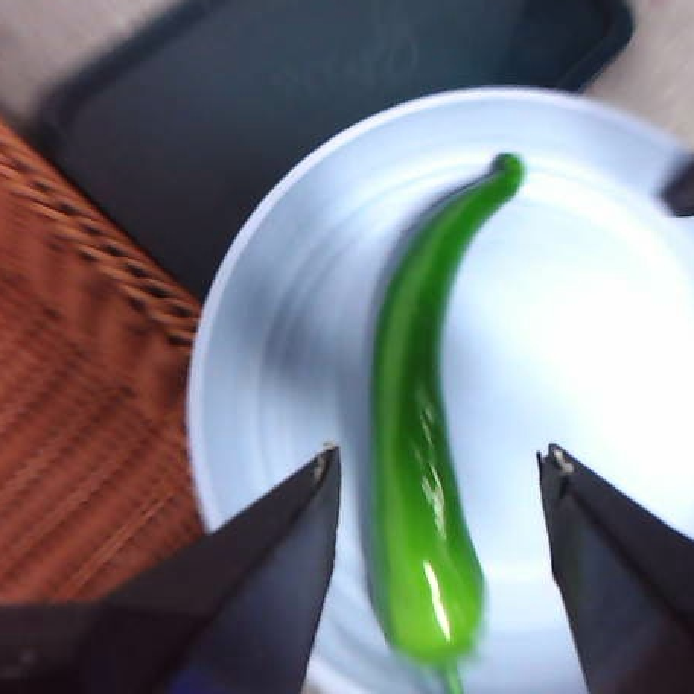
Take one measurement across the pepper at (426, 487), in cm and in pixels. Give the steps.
True span ≈ 14.5 cm
Endpoints: (411, 659), (454, 194)
Apparent span = √((454 - 411)² + (659 - 194)²) = 467 px
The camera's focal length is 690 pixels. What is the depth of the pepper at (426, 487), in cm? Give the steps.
Distance = focal length × true span / apparent span = 690 × 14.5 / 467 = 21.4 cm
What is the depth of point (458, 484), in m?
0.231
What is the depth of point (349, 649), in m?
0.203
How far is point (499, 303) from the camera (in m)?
0.242
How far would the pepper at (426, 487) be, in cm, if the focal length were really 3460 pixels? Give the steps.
Distance = focal length × true span / apparent span = 3460 × 14.5 / 467 = 107.4 cm
